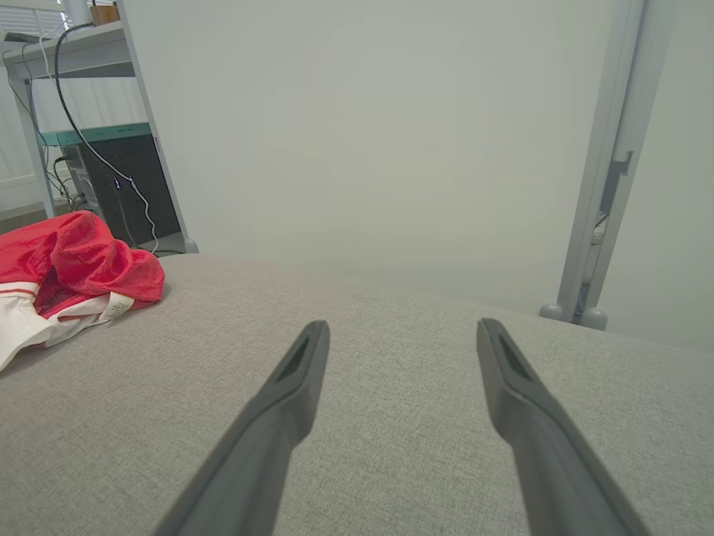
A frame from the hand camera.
The distance from the camera to the spot at (538, 483) is 61mm.
From the viewpoint of this photo, the spot at (313, 356) is 90mm away.
As far as I can tell, the spot at (349, 149) is 721mm from the camera.
Measured point to point, the spot at (535, 129) and the spot at (35, 357) are 663mm apart.
